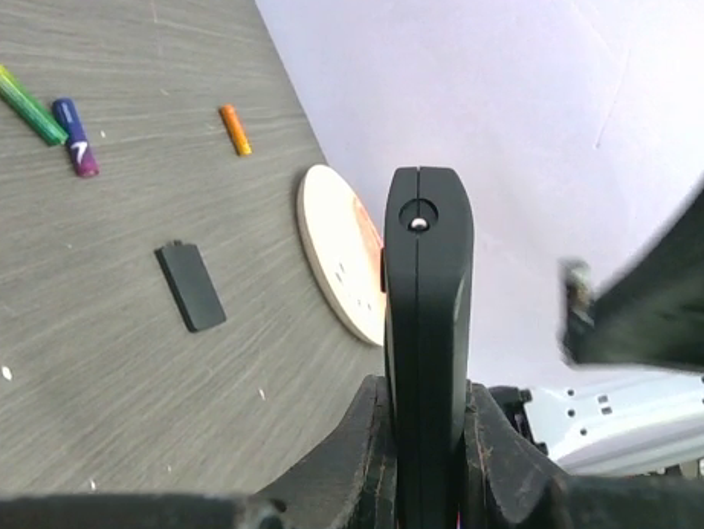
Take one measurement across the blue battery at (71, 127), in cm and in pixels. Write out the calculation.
True size ≈ 4.5 cm
Opposite edges: (60, 98), (90, 177)
Size in the image = √((90 − 60)² + (177 − 98)²) = 85 px
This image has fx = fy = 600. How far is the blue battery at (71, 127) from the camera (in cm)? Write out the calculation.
Distance = focal length × true size ÷ size in the image = 600 × 4.5 ÷ 85 = 31.8 cm
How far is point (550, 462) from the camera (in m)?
0.093
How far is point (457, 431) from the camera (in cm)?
10.2
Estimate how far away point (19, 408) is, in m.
0.251
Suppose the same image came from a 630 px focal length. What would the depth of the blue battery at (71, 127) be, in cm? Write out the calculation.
Distance = focal length × true size ÷ size in the image = 630 × 4.5 ÷ 85 = 33.4 cm
